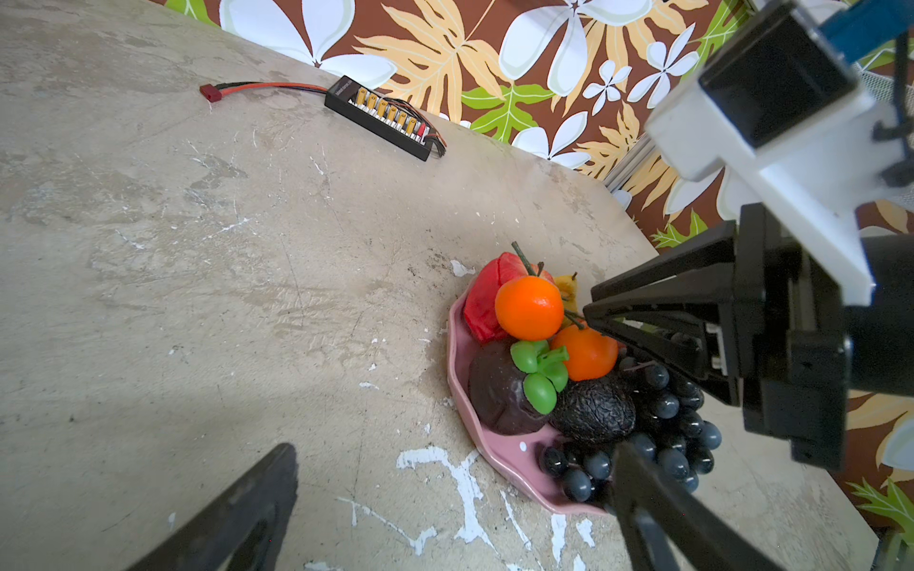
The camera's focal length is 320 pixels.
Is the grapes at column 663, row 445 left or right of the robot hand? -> right
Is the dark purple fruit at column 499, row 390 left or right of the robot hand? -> right
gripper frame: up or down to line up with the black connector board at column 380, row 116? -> up
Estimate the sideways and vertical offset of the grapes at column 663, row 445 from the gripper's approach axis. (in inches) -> right by 5.7 in, down by 4.2 in
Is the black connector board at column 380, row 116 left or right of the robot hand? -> left
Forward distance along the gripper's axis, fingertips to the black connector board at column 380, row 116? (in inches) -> 15.4 in
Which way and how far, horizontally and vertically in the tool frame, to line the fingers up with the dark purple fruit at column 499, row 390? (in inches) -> right by 1.1 in, down by 2.3 in
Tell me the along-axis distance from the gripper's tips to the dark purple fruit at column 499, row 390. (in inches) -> 3.5 in
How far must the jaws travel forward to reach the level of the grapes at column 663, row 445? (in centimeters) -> 8.7 cm
